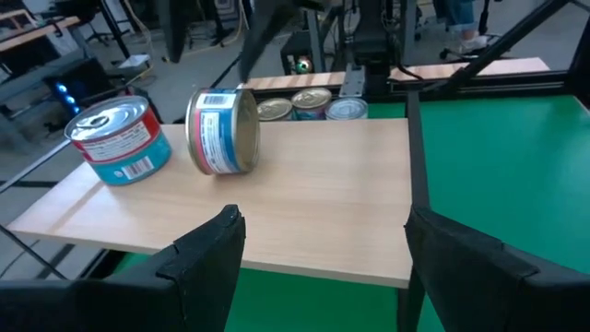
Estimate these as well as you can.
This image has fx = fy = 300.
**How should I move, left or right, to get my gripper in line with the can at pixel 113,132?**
left

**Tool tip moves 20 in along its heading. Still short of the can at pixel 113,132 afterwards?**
no

